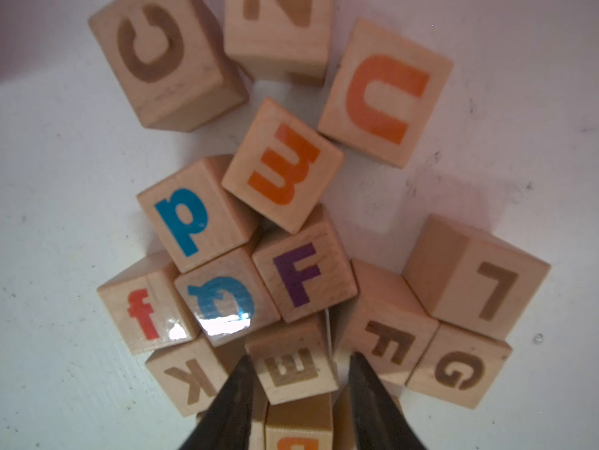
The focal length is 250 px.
**Question:** quick check: the spot at [264, 434] or the spot at [174, 27] closer to cam?
**Answer:** The spot at [174, 27]

**Question:** quick check: the spot at [83, 189] or the spot at [327, 129] closer to cam?
**Answer:** The spot at [327, 129]

**Question:** Is the separation between the spot at [285, 120] and the camera under 2.1 inches? (yes/no)
**Answer:** No

**Question:** What's the length of the vector from the spot at [264, 434] to the spot at [174, 27] (inches)?
**Answer:** 5.7 inches

**Question:** Along the viewing direction, how far away is the spot at [230, 429] (inches)?
**Answer:** 2.7 inches

**Question:** Depth reading at the spot at [451, 63] (inches)?
**Answer:** 2.7 inches

